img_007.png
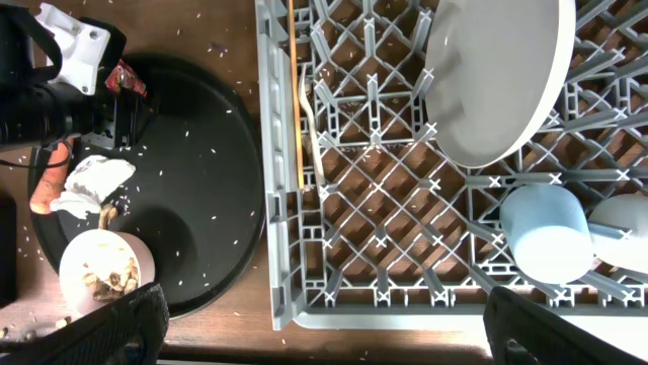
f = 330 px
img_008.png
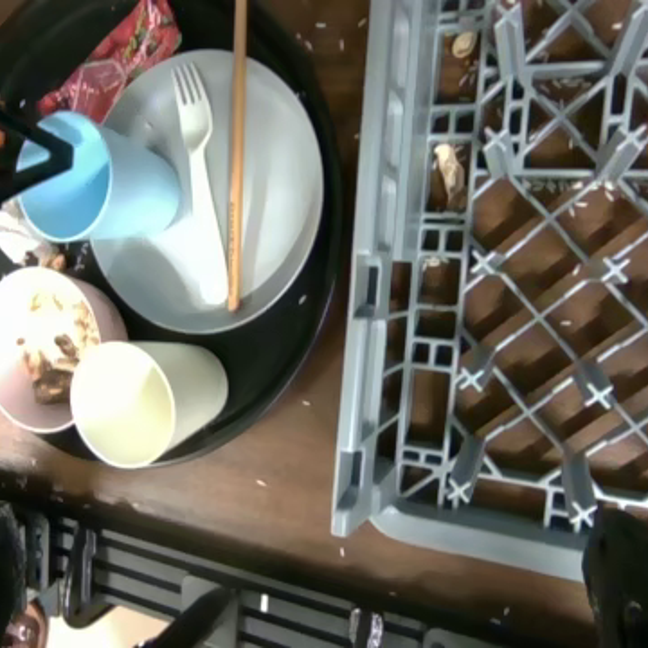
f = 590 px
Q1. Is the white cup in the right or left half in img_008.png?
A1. Left

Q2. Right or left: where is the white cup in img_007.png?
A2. Right

